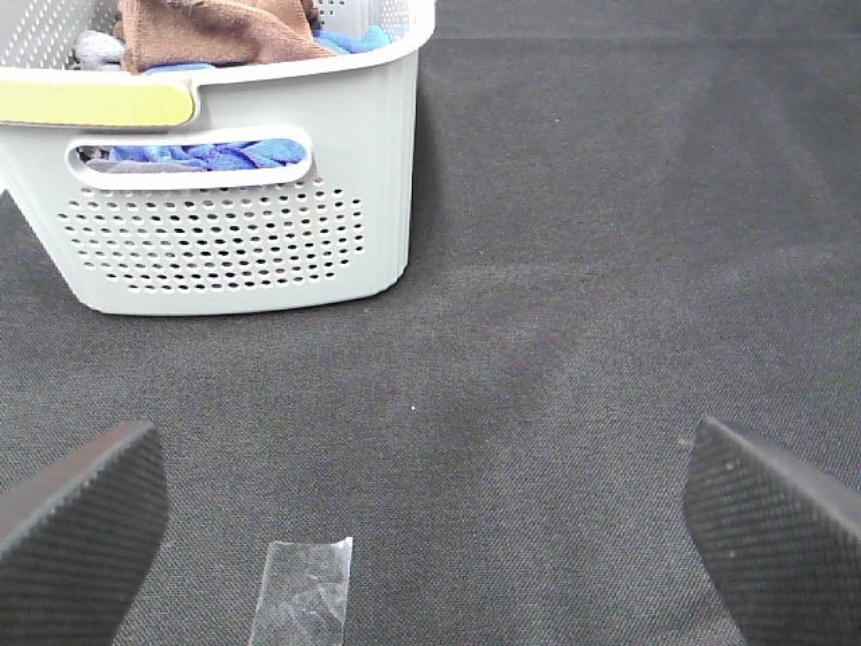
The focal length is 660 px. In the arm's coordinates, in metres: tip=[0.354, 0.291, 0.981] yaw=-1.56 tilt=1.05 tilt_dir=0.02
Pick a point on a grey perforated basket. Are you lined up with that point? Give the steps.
Grey perforated basket: at (230, 229)
Where the gripper would land if lowered vertically: below the picture
Error right in the picture ≈ -0.109 m
Error up in the picture ≈ 0.216 m
Picture right, in the arm's axes = (cos(yaw), sin(yaw)) = (cos(-1.56), sin(-1.56)) = (0.011, -1.000)
Picture up, in the arm's axes = (-sin(yaw), cos(yaw)) = (1.000, 0.011)
Move = error right × picture right + error up × picture up = -0.109 × (0.011, -1.000) + 0.216 × (1.000, 0.011) = (0.215, 0.111) m
Goal = tip + move = (0.354, 0.291) + (0.215, 0.111) = (0.569, 0.402) m
Distance to move = √(0.215² + 0.111²) = 0.242 m
Lined up (within 0.02 m)? 0.242 ≥ 0.02, so no
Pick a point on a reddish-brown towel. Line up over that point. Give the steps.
Reddish-brown towel: at (217, 30)
Where the gripper would land if lowered vertically: below the picture
Error right in the picture ≈ -0.140 m
Error up in the picture ≈ 0.375 m
Picture right, in the arm's axes = (cos(yaw), sin(yaw)) = (cos(-1.56), sin(-1.56)) = (0.011, -1.000)
Picture up, in the arm's axes = (-sin(yaw), cos(yaw)) = (1.000, 0.011)
Move = error right × picture right + error up × picture up = -0.140 × (0.011, -1.000) + 0.375 × (1.000, 0.011) = (0.373, 0.144) m
Goal = tip + move = (0.354, 0.291) + (0.373, 0.144) = (0.727, 0.435) m
Distance to move = √(0.373² + 0.144²) = 0.400 m
Lined up before the move (within 0.02 m)? 0.400 ≥ 0.02, so no
